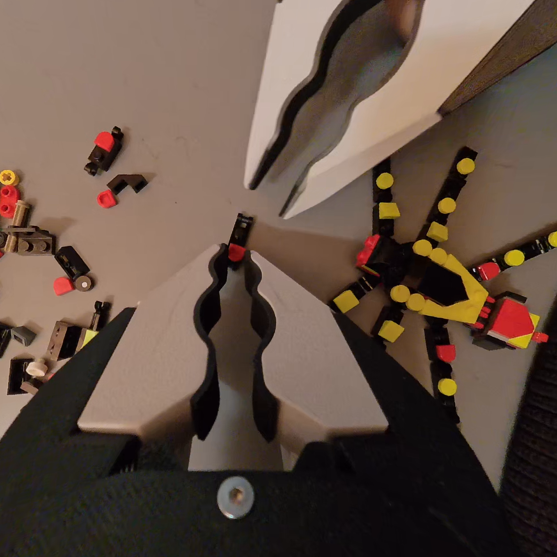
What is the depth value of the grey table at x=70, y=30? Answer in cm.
15.6 centimetres.

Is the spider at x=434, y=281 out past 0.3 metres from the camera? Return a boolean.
False

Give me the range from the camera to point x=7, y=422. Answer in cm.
13.1 centimetres.

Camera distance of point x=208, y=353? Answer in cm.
7.9 centimetres.

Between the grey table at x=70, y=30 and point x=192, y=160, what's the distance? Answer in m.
0.096 metres.

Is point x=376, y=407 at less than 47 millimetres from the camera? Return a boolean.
False

